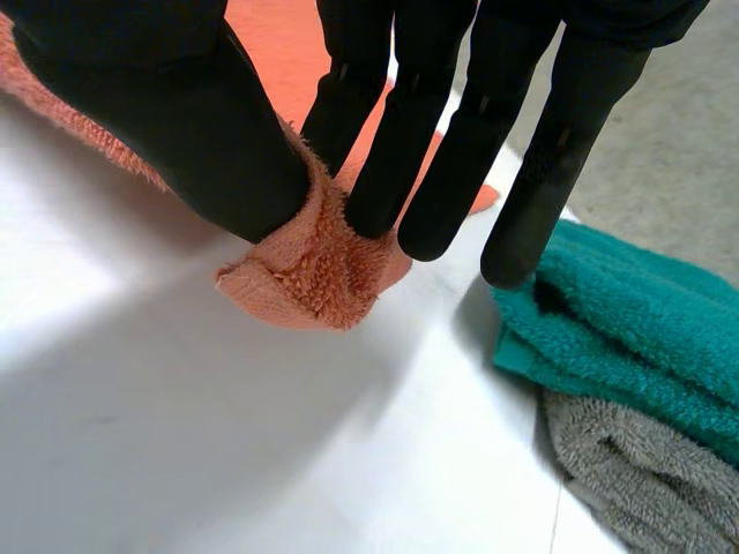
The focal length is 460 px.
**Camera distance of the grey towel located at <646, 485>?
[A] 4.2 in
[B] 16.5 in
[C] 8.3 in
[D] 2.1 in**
C

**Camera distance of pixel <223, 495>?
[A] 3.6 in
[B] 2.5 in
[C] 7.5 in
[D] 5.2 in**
D

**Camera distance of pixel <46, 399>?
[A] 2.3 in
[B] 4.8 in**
B

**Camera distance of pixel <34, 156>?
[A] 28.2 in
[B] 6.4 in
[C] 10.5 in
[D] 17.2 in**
B

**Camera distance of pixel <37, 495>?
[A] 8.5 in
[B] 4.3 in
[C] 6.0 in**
B

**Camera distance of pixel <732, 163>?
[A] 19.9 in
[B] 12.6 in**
A

